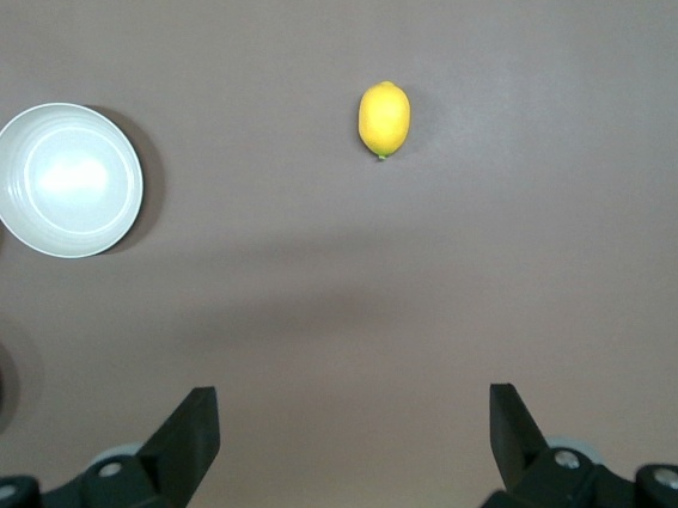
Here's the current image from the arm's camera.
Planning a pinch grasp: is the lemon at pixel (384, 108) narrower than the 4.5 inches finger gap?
yes
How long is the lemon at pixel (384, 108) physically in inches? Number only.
4
